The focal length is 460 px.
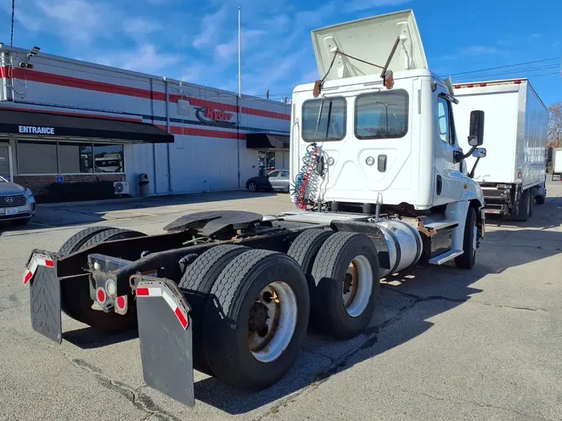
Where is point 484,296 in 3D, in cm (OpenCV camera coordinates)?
(257, 109, 577)

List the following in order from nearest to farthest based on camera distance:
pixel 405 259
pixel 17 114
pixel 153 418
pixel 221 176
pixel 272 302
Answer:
1. pixel 153 418
2. pixel 272 302
3. pixel 405 259
4. pixel 17 114
5. pixel 221 176

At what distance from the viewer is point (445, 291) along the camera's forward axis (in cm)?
601

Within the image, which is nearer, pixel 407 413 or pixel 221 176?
pixel 407 413

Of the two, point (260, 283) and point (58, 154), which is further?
point (58, 154)

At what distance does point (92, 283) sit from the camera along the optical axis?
355 cm

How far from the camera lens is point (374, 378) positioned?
3469mm

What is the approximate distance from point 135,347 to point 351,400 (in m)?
1.99

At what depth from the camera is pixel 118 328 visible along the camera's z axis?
4.28 metres

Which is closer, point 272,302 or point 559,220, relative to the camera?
point 272,302

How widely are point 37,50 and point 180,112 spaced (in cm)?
810

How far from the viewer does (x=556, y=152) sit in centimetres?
3646

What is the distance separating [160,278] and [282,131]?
30.3 meters

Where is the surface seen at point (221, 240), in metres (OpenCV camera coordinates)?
(-0.56, 0.28, 4.26)

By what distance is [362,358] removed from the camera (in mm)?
3834

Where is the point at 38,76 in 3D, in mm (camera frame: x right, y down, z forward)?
(-9587, -5290, 18011)

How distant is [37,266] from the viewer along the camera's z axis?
3.63 metres

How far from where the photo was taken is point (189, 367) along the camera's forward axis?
2694mm

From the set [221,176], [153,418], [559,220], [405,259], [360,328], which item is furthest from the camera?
[221,176]

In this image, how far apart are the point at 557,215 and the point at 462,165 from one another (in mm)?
10882

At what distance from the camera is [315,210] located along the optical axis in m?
6.84

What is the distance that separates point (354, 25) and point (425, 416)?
5180 millimetres

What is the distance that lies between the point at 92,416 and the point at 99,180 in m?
19.0
